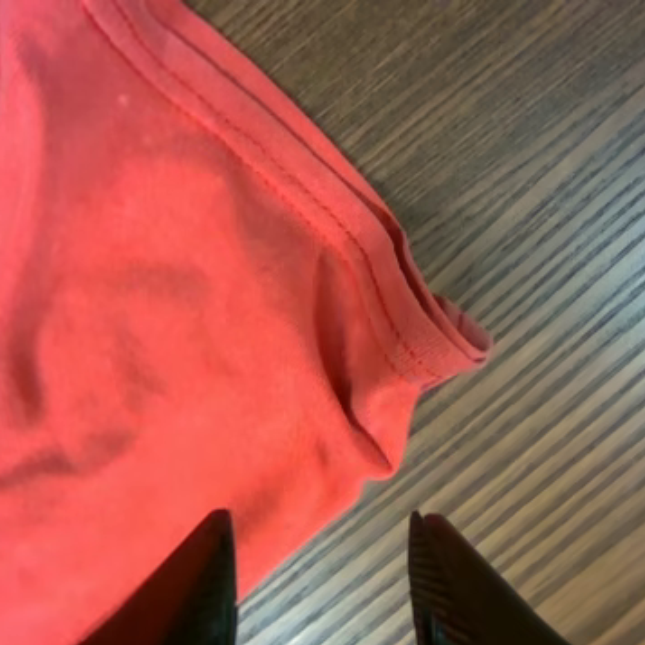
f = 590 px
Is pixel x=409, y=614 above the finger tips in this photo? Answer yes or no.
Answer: No.
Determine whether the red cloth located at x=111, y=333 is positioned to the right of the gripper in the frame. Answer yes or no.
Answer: no
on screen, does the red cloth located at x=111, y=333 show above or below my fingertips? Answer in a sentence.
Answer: In the camera image, the red cloth located at x=111, y=333 is above the fingertips.
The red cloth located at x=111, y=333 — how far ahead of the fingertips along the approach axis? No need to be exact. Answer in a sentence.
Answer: The axial distance from the jaws to the red cloth located at x=111, y=333 is 75 millimetres.
